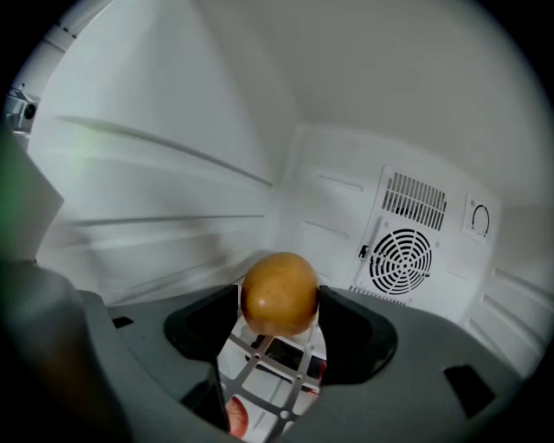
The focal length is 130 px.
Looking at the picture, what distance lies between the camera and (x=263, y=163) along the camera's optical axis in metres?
0.13

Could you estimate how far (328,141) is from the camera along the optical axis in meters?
0.14

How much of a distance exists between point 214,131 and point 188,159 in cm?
2.6

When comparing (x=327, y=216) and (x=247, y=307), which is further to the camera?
(x=327, y=216)

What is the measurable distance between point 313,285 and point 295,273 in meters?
0.02

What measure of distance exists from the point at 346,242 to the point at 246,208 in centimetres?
12.0

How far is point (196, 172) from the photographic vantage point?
75 millimetres

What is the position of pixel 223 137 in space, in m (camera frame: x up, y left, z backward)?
(0.060, 0.038, -0.080)

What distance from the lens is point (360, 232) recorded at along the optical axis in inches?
5.34

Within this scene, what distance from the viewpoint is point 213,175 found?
8.6 centimetres

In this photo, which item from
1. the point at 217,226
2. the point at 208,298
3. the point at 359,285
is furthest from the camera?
the point at 359,285

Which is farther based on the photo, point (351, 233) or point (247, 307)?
point (351, 233)

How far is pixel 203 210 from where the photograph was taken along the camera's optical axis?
9.0 centimetres

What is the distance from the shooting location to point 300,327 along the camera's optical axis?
0.08 meters

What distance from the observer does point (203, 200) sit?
8.7 centimetres

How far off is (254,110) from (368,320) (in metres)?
0.16

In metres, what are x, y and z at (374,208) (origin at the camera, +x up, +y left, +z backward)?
(0.014, -0.110, -0.129)

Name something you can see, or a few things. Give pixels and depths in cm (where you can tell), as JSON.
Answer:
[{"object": "round orange-brown fruit", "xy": [279, 293], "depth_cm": 8.1}, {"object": "wire shelf", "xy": [273, 373]}, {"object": "round fan grille", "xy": [401, 260]}, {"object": "red fruit", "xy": [238, 418]}]
